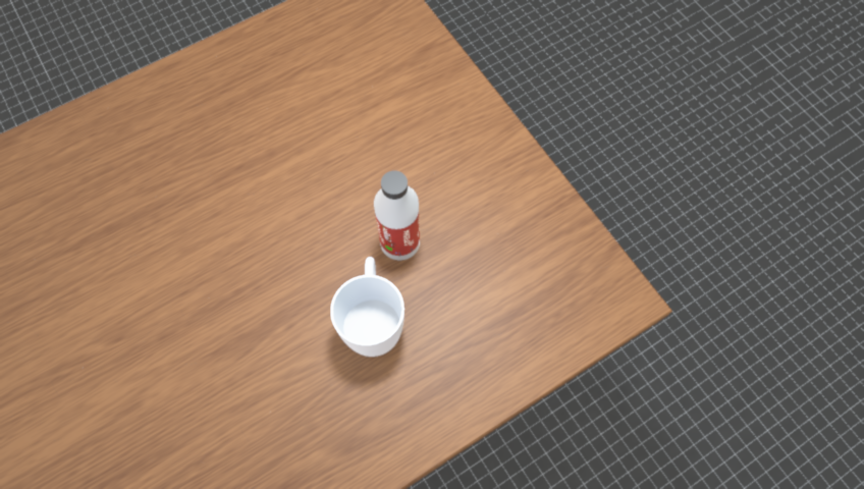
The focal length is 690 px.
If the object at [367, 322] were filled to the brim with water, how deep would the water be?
2.9 inches.
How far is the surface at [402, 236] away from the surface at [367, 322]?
4.7 inches.
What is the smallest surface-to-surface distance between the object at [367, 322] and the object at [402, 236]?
1.1 inches.
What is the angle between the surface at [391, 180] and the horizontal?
0 degrees.
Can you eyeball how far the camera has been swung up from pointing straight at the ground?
23 degrees.
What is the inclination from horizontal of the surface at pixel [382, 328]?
0 degrees.
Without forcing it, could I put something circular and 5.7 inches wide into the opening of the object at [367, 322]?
Nope.
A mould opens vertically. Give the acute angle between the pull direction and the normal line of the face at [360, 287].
87 degrees.
